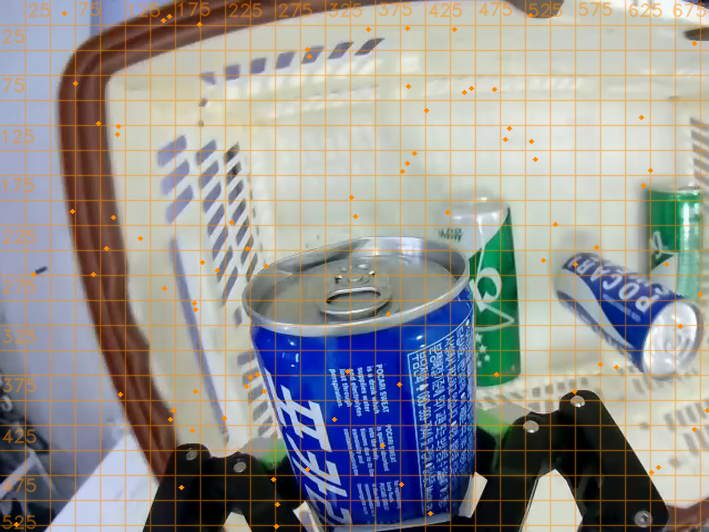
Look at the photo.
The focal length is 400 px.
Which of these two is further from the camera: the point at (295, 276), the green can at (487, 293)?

It would be the green can at (487, 293).

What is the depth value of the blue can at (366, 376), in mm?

Close to 81 millimetres.

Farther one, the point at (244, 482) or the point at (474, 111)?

The point at (474, 111) sits farther back.

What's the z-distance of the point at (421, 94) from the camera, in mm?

It's roughly 263 millimetres from the lens.

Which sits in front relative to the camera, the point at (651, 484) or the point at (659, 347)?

The point at (651, 484) sits closer.

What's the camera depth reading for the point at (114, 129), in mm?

I'd estimate 108 millimetres.

